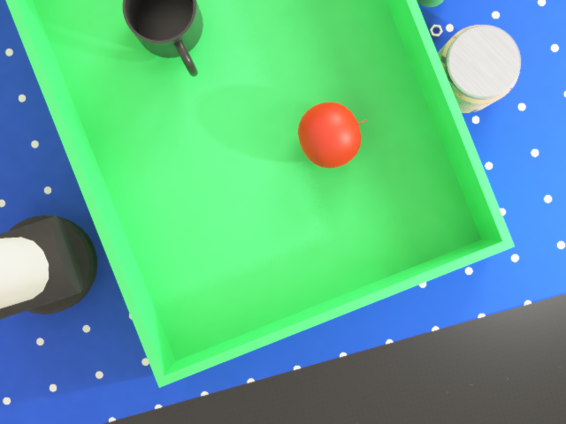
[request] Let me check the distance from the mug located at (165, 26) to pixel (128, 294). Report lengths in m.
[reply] 0.32
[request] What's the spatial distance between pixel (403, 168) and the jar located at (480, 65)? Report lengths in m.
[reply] 0.17
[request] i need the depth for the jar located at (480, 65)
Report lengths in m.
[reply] 1.11
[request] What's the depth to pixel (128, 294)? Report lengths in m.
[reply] 1.11
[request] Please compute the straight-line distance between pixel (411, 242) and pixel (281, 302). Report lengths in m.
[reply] 0.17
